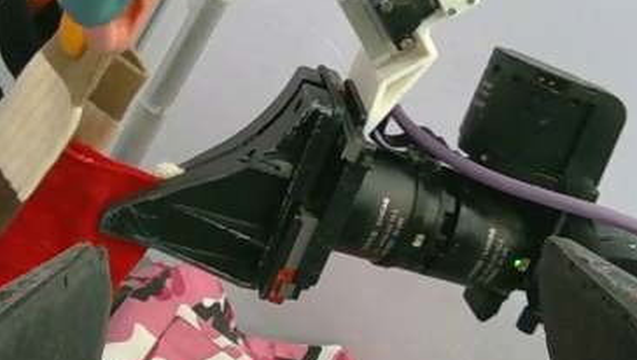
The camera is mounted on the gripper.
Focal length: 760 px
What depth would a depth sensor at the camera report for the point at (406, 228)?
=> 35.8 cm.
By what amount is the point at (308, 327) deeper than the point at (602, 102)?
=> 51.2 cm.
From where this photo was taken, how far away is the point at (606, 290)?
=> 11.2 cm.
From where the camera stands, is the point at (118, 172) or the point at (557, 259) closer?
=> The point at (557, 259).
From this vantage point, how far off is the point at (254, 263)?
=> 36.7 cm.
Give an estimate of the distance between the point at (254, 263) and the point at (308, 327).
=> 51.5 cm.
